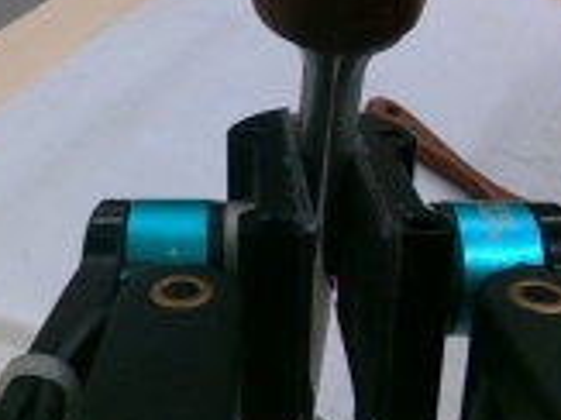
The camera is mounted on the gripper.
### Identify whichever of the spot at pixel [531, 149] and the spot at pixel [407, 253] lies farther from the camera.
the spot at pixel [531, 149]

### Range to the spot at pixel [177, 191] in cm? Round it.
42 cm

### Is distance camera to the spot at pixel [414, 380] smaller than 10 cm?
yes

### How far back from the lens is the spot at pixel [359, 311] in cm? Round it.
9 cm

### How far apart are the spot at pixel [414, 380] and the spot at pixel [60, 32] in real space, point to point in cm? Round it.
49 cm

### What's the distance between the spot at pixel [18, 390] and the spot at pixel [407, 253] in cm? Round it.
4 cm

### The spot at pixel [531, 149] is how far from the spot at pixel [359, 311] in cm? Round it.
43 cm

### distance camera the spot at pixel [18, 390]
In cm, please. Round it.
6 cm

